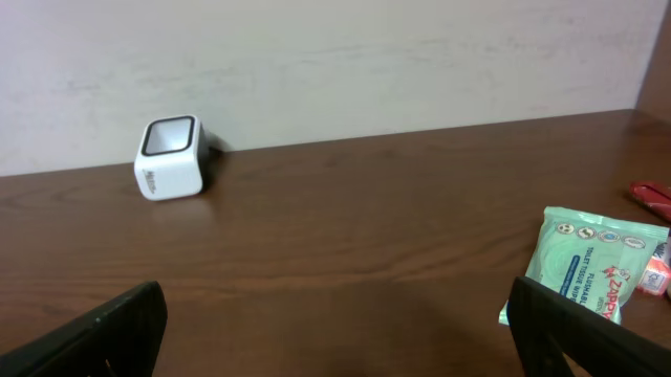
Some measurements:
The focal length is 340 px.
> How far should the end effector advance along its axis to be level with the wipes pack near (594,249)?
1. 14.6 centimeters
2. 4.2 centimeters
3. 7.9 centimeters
1. 14.6 centimeters
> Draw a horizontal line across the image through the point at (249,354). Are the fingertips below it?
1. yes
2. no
2. no
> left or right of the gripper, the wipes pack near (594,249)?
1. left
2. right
2. right
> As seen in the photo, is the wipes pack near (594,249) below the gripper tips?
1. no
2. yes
1. no
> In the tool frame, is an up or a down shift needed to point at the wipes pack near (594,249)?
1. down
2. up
1. down
